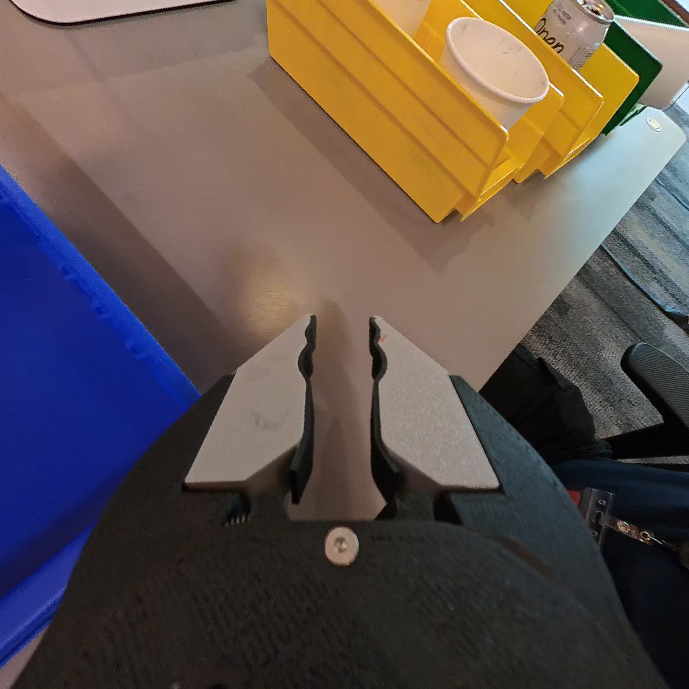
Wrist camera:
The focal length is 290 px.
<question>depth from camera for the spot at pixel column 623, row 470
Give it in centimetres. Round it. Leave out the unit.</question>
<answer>38</answer>
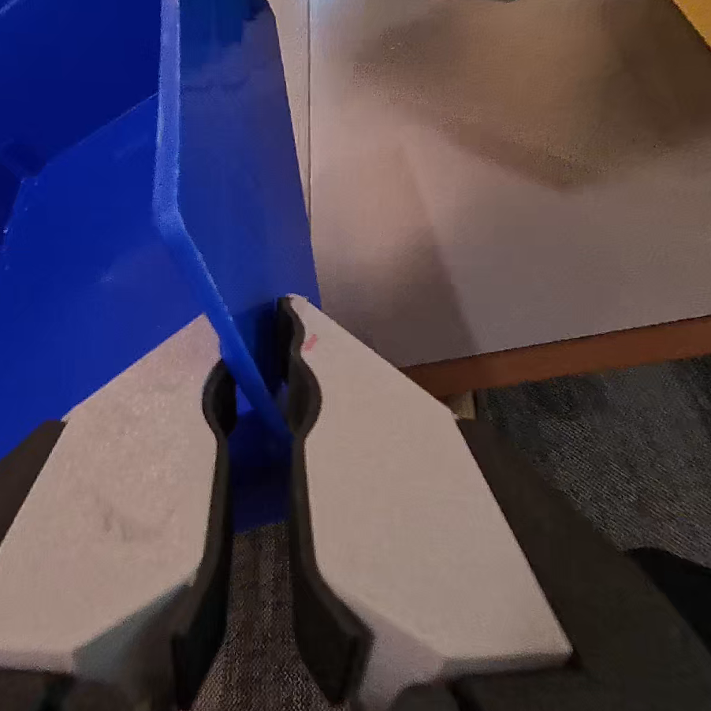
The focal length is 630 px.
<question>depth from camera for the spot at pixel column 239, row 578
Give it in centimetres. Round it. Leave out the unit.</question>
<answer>114</answer>
